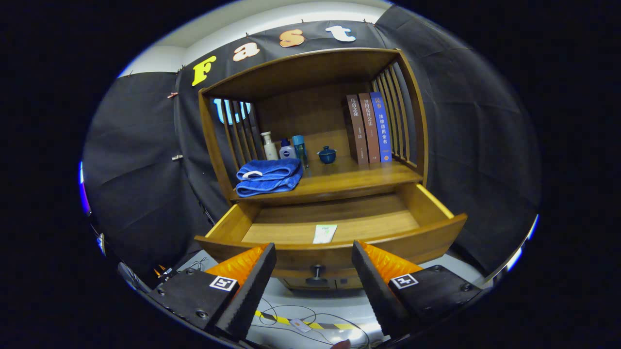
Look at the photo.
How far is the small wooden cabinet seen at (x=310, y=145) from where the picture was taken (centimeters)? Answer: Around 67.8cm
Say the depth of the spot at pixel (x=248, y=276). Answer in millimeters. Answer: Around 78mm
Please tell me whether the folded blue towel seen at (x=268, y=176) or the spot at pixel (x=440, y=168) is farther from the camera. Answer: The spot at pixel (x=440, y=168)
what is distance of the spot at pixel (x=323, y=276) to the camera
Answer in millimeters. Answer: Around 207mm
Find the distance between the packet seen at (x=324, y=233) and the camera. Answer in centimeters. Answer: Around 36.7cm
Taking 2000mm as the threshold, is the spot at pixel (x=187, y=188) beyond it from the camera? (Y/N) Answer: N
